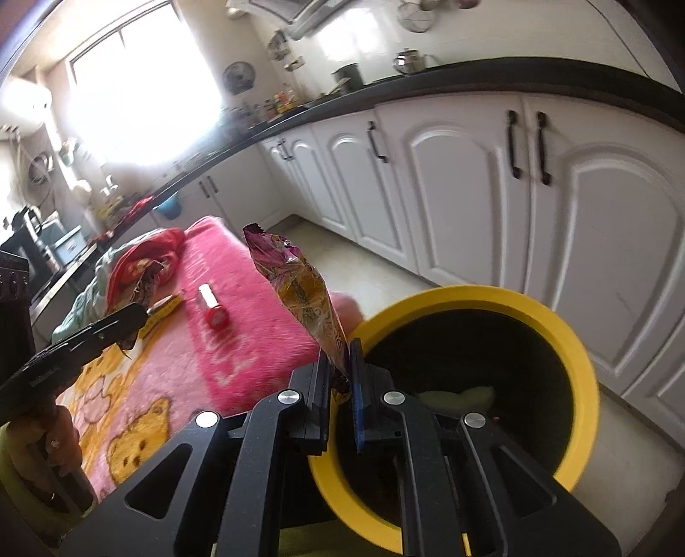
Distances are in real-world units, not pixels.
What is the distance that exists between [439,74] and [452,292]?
1.326ft

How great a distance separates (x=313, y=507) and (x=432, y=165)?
2.230 feet

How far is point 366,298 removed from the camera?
3.565 feet

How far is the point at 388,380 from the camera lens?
3.64 inches

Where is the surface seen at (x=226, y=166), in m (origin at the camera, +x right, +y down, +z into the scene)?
(-0.749, -0.754, 1.490)

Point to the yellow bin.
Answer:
[573,343]

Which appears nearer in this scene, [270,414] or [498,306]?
[270,414]

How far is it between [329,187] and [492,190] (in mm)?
780

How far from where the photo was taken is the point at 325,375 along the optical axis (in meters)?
0.09

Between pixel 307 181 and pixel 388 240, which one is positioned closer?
pixel 388 240

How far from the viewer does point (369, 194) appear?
2.905 ft

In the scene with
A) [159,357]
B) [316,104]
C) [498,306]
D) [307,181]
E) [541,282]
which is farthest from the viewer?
[307,181]

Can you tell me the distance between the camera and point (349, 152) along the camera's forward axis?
0.81 meters

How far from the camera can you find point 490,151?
0.40 meters

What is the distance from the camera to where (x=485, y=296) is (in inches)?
10.16

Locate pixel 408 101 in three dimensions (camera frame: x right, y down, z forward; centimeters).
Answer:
(15.2, -40.1, 47.3)

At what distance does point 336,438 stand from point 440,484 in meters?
0.20

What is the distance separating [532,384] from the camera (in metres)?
0.23
